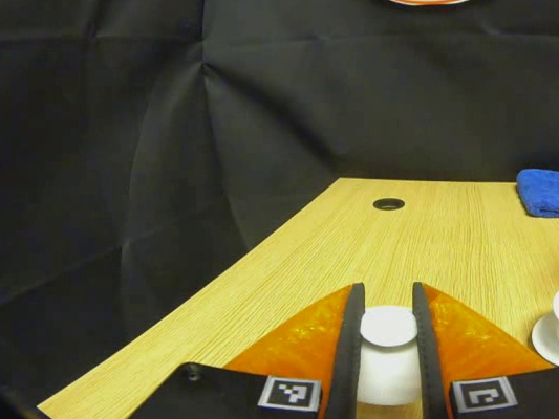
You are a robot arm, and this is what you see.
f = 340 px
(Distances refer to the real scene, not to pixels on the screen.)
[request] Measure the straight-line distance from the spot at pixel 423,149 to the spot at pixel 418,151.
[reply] 1.0 cm
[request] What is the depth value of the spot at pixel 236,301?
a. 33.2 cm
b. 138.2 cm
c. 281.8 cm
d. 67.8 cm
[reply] a
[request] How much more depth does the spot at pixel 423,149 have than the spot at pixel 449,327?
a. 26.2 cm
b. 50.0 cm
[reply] b
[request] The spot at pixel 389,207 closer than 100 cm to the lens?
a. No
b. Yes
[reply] b
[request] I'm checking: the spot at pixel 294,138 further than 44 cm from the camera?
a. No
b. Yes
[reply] b
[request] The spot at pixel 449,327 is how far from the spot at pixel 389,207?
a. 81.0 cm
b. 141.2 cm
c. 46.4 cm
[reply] c
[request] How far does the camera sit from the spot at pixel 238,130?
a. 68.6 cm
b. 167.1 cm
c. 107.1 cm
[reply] a
